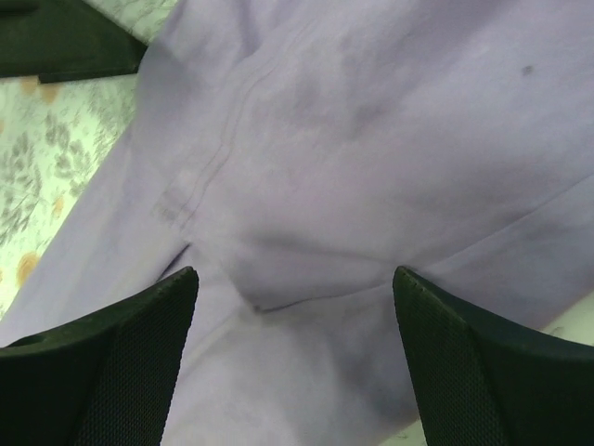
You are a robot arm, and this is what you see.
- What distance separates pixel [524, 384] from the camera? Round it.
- About 6cm
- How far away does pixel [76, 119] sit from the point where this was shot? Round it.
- About 28cm
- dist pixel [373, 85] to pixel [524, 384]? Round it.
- About 14cm
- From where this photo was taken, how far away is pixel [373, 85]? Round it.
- About 17cm
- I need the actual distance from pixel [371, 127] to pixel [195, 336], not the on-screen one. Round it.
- About 15cm
